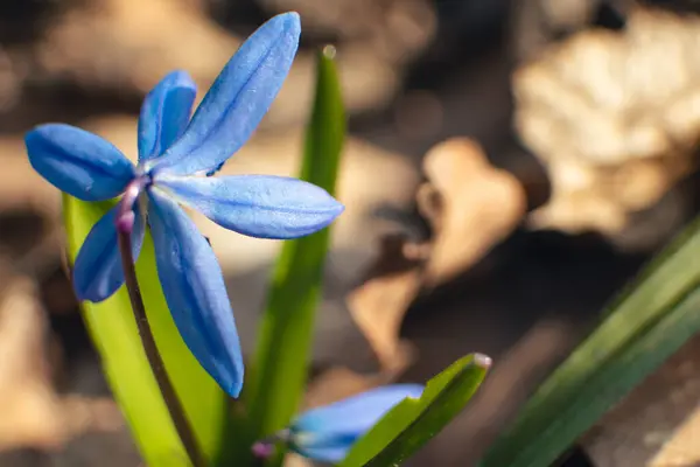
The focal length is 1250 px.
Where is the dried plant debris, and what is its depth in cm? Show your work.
Pixel: (452, 248)
Edge pixels: (368, 339), (491, 166)
Size in the image = sqrt((491 - 368)^2 + (339 - 166)^2) = 212 px
Physical size ≈ 2.4 cm
Distance = focal length * physical size / size in the image = 1250 * 2.4 / 212 = 14.2 cm
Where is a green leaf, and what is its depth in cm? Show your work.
Pixel: (296, 276)
Edge pixels: (275, 461), (331, 51)
Size in the image = sqrt((331 - 275)^2 + (461 - 51)^2) = 414 px
Physical size ≈ 3.7 cm
Distance = focal length * physical size / size in the image = 1250 * 3.7 / 414 = 11.2 cm
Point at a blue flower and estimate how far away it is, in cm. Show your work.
Pixel: (183, 185)
Edge pixels: (183, 339), (271, 20)
Size in the image = sqrt((271 - 183)^2 + (339 - 20)^2) = 331 px
Physical size ≈ 2.1 cm
Distance = focal length * physical size / size in the image = 1250 * 2.1 / 331 = 7.9 cm
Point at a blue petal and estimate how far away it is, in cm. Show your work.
Pixel: (195, 292)
Edge pixels: (155, 189), (237, 395)
Size in the image = sqrt((237 - 155)^2 + (395 - 189)^2) = 222 px
Physical size ≈ 1.4 cm
Distance = focal length * physical size / size in the image = 1250 * 1.4 / 222 = 7.9 cm
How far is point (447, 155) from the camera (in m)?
0.145
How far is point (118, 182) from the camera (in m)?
0.081
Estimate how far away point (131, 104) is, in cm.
17.2
